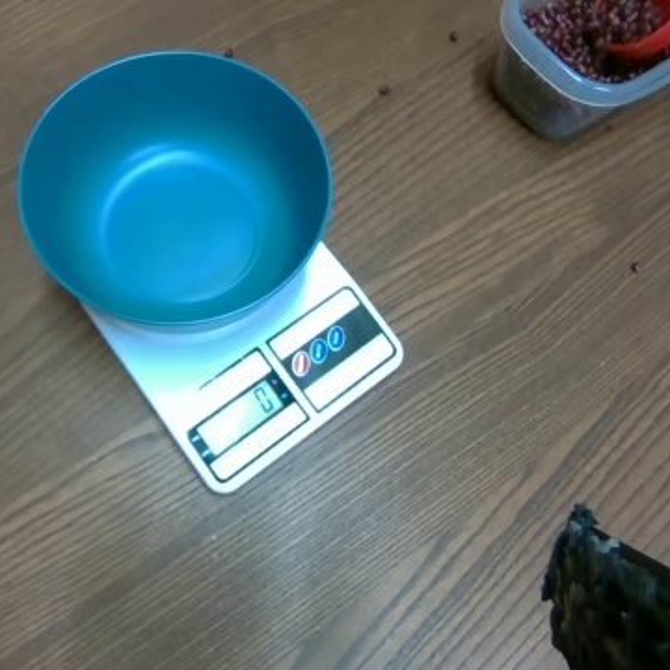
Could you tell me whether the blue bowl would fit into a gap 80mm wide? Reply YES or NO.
NO
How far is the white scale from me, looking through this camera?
about 375mm
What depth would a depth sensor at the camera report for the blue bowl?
about 394mm
